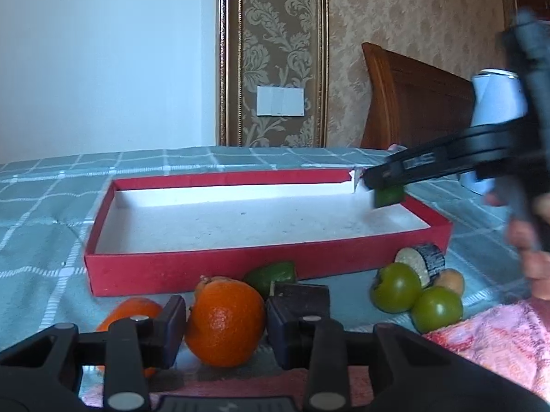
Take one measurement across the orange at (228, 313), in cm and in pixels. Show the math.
Physical size ≈ 3.9 cm
Opposite edges: (214, 366), (237, 281)
Size in the image = √((237 − 214)² + (366 − 281)²) = 88 px
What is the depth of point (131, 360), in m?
0.077
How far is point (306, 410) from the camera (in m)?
0.060
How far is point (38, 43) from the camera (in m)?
0.717
